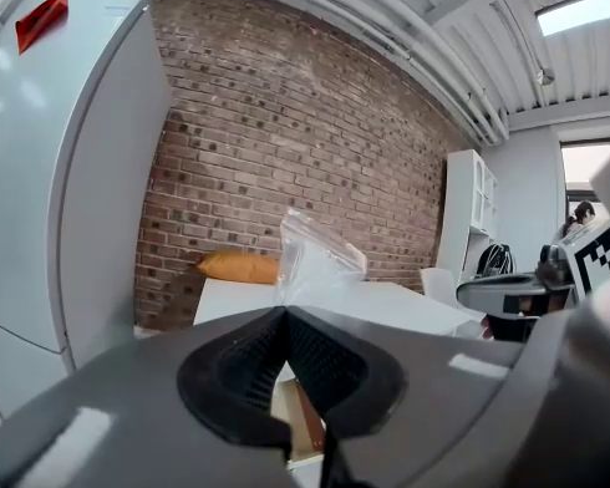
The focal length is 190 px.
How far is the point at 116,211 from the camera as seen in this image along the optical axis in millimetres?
407

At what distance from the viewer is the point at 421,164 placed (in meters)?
1.397

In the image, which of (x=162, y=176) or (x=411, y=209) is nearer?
(x=162, y=176)

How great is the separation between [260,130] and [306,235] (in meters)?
0.910

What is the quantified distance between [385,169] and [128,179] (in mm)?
1420

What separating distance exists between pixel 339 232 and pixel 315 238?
1.003m

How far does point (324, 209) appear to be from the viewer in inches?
41.24

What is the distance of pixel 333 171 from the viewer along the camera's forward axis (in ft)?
3.379

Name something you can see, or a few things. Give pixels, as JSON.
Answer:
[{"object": "drawer", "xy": [298, 415]}, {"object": "bag", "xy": [319, 258]}]

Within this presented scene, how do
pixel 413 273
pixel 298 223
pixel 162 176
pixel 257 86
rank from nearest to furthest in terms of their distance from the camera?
pixel 298 223 < pixel 162 176 < pixel 257 86 < pixel 413 273

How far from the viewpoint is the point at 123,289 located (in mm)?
544

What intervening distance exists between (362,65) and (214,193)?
1.412 m

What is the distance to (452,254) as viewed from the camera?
1439mm

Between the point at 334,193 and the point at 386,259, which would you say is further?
the point at 386,259

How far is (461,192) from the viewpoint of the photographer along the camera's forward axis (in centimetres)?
139.1

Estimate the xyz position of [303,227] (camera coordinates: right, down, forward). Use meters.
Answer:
(-0.001, -0.012, 0.135)

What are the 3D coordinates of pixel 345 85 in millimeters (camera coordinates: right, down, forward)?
(293, -1033, 972)

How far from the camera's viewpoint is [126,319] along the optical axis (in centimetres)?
57.8
